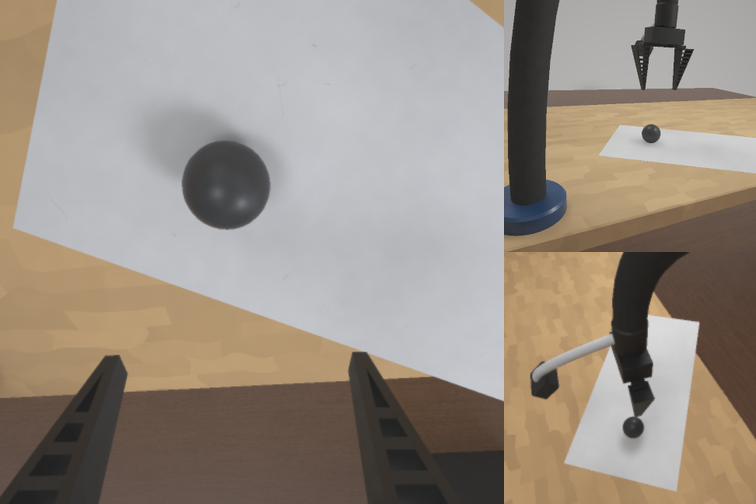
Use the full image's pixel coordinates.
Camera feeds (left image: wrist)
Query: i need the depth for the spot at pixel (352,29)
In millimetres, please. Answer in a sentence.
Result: The distance between the lens and the spot at pixel (352,29) is 173 mm.
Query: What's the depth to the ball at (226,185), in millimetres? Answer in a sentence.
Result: From the lens, the ball at (226,185) is about 181 mm away.
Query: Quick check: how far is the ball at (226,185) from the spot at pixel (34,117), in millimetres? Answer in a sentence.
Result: The ball at (226,185) and the spot at pixel (34,117) are 103 mm apart.
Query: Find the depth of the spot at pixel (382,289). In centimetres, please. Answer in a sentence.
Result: Seen from the camera, the spot at pixel (382,289) lies at a depth of 28.0 cm.
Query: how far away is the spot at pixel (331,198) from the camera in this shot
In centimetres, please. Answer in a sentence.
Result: The spot at pixel (331,198) lies at roughly 23.1 cm from the camera.
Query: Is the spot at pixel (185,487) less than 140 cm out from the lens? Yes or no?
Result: No.
